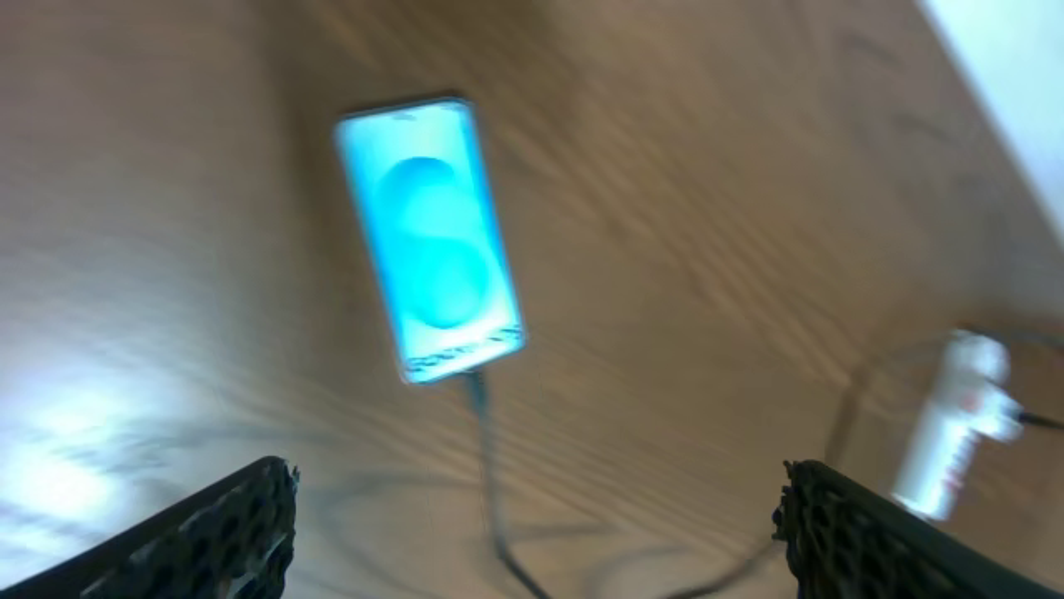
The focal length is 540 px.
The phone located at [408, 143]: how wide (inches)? 2.7 in
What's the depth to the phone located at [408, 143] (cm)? 27.7 cm
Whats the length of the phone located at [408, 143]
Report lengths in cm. 14.7 cm
